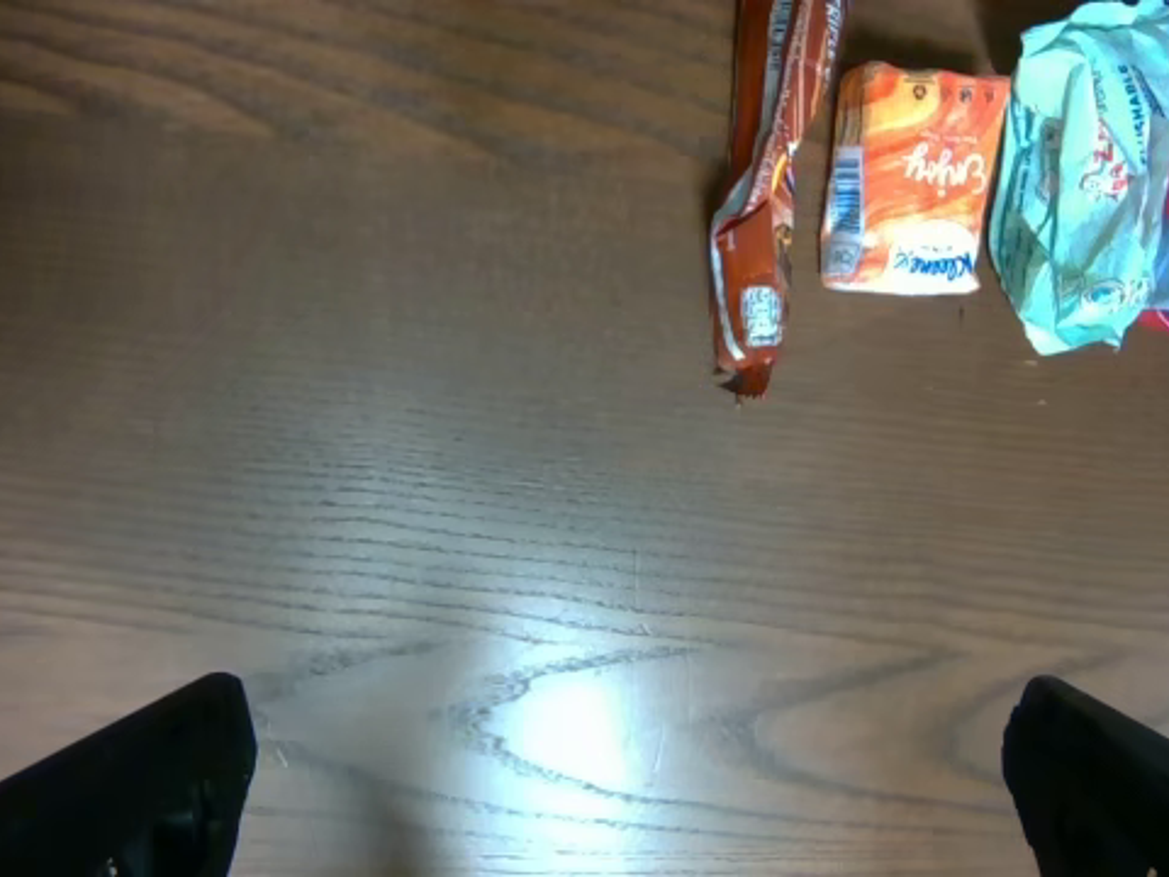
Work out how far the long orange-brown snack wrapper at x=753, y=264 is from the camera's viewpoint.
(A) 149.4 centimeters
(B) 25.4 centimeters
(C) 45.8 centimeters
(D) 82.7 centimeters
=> (B) 25.4 centimeters
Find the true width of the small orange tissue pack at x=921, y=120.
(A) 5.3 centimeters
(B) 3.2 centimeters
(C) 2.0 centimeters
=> (A) 5.3 centimeters
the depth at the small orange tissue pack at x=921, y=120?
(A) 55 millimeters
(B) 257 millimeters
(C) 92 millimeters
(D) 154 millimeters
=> (B) 257 millimeters
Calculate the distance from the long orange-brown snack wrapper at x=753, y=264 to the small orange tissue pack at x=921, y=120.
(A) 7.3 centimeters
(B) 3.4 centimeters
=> (A) 7.3 centimeters
